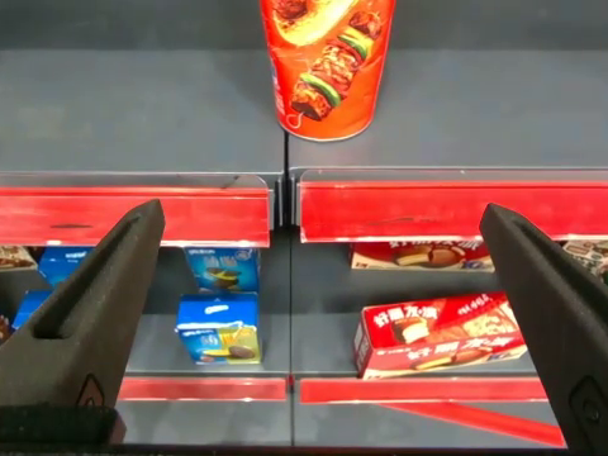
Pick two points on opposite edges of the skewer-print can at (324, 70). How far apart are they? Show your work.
True span ≈ 6.6 cm
Opposite edges: (275, 70), (381, 70)
Span in the image = 381 - 275 = 106 px
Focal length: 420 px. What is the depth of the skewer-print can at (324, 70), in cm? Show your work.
Distance = focal length * true span / span in the image = 420 * 6.6 / 106 = 26.2 cm
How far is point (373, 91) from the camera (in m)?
0.272
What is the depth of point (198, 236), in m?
0.273
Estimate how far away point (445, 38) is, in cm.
35.1
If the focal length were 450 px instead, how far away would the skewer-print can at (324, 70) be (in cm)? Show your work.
Distance = focal length * true span / span in the image = 450 * 6.6 / 106 = 28.0 cm
